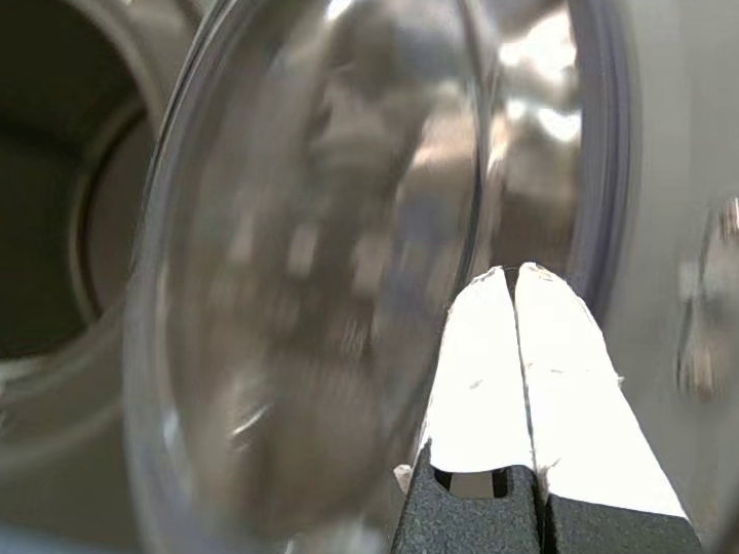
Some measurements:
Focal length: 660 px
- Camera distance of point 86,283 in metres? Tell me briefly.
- From the lens, point 86,283 is about 1.36 m away.
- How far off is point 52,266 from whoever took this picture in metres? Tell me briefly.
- The distance between the lens and point 52,266 is 1.31 m.
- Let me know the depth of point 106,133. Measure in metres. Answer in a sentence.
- In this image, the depth of point 106,133 is roughly 1.35 m.
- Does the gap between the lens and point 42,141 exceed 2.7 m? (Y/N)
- N.
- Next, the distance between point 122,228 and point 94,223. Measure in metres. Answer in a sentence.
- A straight line from point 122,228 to point 94,223 would be 0.05 m long.
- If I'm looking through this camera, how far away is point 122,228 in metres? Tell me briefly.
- The camera's distance to point 122,228 comes out to 1.36 m.
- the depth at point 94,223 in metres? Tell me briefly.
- Along the camera's viewing axis, point 94,223 is 1.36 m out.
